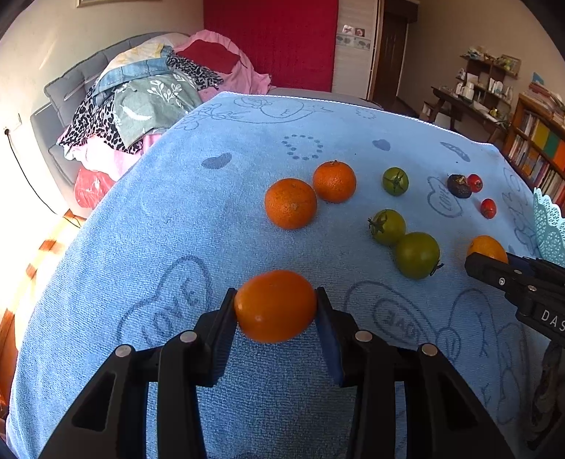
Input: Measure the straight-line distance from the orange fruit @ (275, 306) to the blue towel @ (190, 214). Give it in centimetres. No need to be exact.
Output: About 12 cm
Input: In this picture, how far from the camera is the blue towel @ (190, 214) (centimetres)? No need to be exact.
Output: About 18 cm
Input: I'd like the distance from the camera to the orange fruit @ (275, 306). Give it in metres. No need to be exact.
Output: About 0.09 m
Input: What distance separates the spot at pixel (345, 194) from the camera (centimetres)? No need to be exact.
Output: About 18 cm
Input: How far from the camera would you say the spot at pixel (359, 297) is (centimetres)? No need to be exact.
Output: About 14 cm
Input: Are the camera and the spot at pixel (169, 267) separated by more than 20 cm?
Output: No
